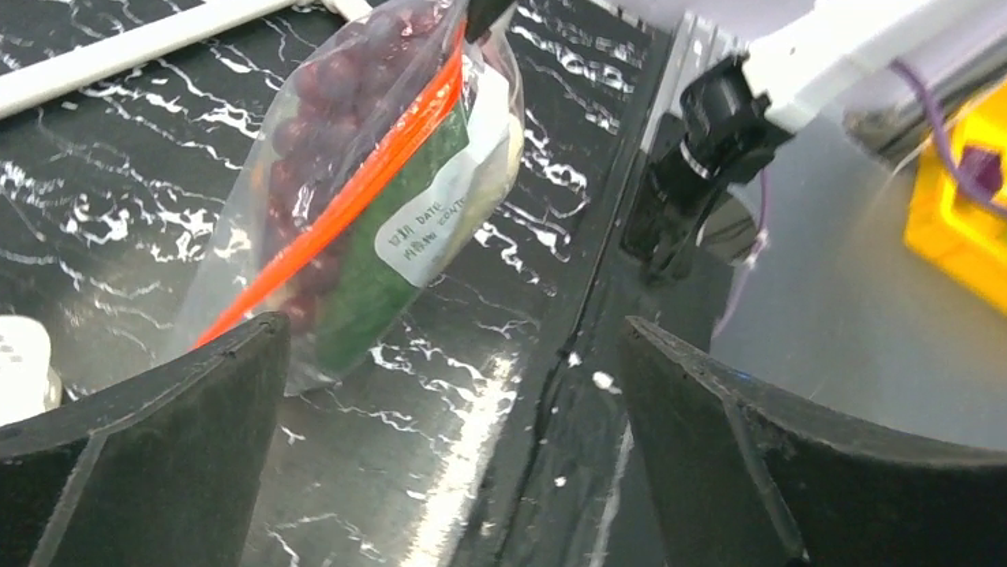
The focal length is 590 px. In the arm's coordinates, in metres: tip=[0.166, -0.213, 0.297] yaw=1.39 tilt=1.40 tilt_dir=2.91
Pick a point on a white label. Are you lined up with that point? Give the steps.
White label: pixel (416, 235)
Where the gripper would land if lowered straight down: (320, 486)
Gap right in the picture ≈ 0.012 m
Gap up in the picture ≈ 0.080 m
Picture right, in the arm's axes = (cos(yaw), sin(yaw)) = (cos(1.39), sin(1.39)) = (0.180, 0.984)
Picture up, in the arm's axes = (-sin(yaw), cos(yaw)) = (-0.984, 0.180)
Move = gap right * picture right + gap up * picture up = 0.012 * (0.180, 0.984) + 0.080 * (-0.984, 0.180) = (-0.077, 0.026) m
New position = tip + move = (0.166, -0.213) + (-0.077, 0.026) = (0.089, -0.187) m
Length of the move = sqrt((-0.077)^2 + 0.026^2) = 0.081 m
Lined up (within 0.02 m)? 0.081 >= 0.02, so no
